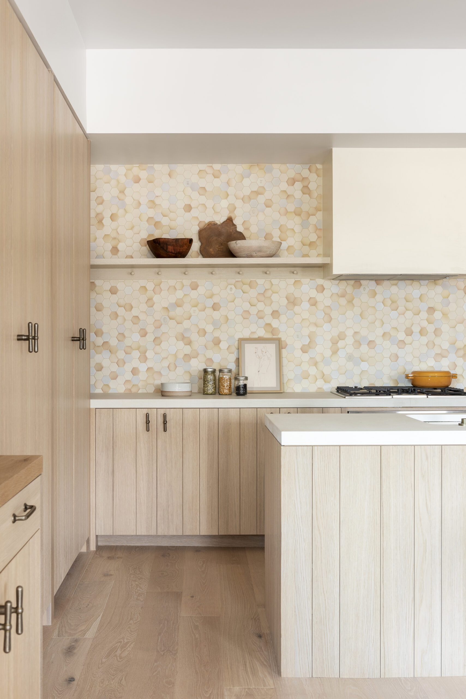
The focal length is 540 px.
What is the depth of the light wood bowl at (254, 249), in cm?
342.2
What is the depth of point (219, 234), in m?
3.625
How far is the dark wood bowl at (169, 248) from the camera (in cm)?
342.2
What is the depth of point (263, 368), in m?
3.676
